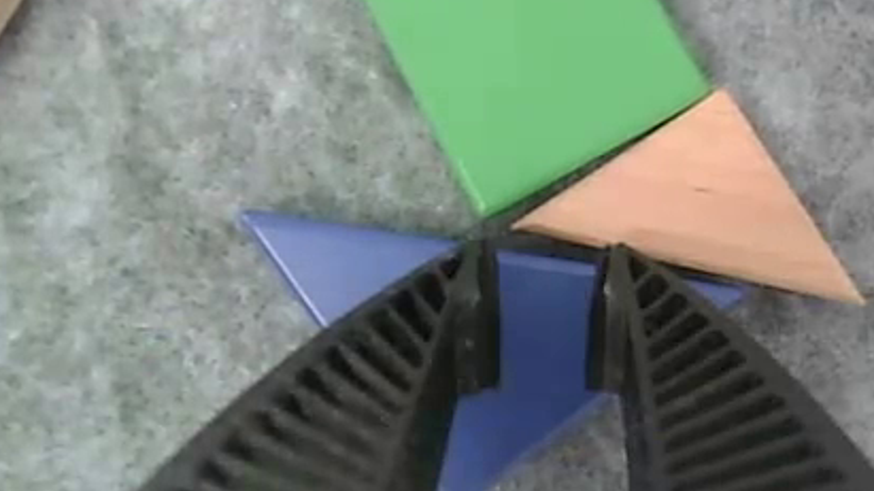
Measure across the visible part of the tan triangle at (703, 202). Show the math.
Actual size: about 2.4 cm
Edges: (689, 264), (728, 94)
Apparent size = sqrt((728 - 689)^2 + (264 - 94)^2) = 174 px
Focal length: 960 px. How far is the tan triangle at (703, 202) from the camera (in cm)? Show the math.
Depth = focal length * actual size / apparent size = 960 * 2.4 / 174 = 13.2 cm
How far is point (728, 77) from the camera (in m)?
0.14
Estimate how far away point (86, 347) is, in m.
0.13
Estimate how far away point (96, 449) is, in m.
0.13
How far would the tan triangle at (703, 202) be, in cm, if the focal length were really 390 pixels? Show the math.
Depth = focal length * actual size / apparent size = 390 * 2.4 / 174 = 5.4 cm
